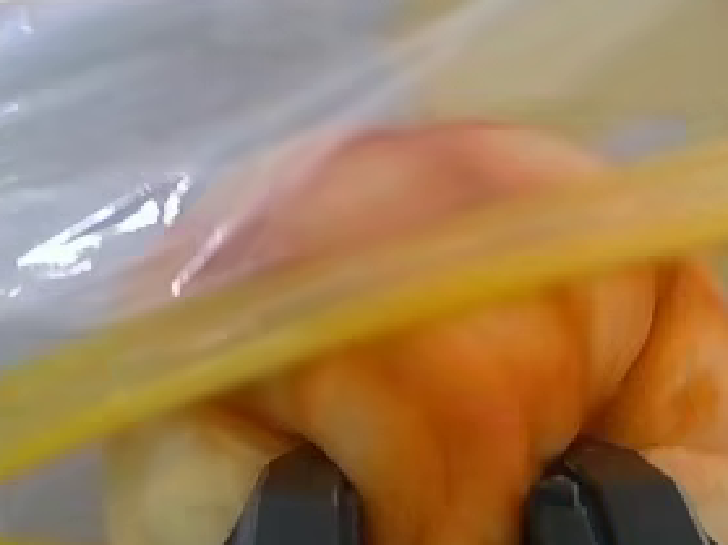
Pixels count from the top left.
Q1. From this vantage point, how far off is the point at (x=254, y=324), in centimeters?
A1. 8.5cm

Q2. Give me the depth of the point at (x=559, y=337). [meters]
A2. 0.082m

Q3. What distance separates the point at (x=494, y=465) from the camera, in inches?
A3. 3.0in

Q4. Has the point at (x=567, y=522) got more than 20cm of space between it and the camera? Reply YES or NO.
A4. NO

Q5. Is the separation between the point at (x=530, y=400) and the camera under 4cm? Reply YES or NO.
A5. NO

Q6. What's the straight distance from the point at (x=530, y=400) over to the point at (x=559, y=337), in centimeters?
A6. 0.6cm

